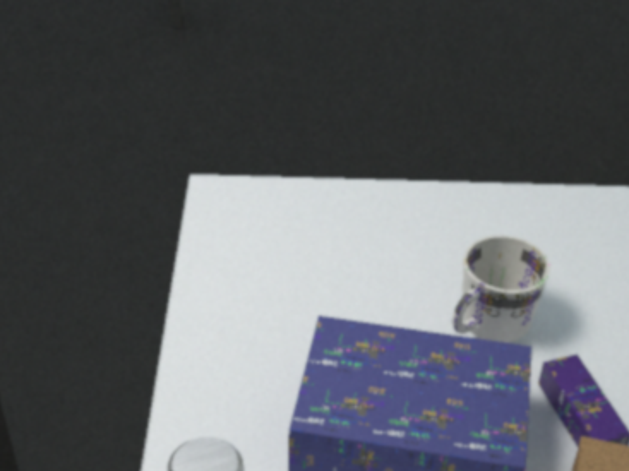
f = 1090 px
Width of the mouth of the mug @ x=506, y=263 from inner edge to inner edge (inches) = 3
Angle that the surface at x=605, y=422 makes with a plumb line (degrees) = 90
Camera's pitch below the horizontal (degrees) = 41
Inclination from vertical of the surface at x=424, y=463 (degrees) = 0
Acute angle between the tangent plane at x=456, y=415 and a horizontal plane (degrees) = 0
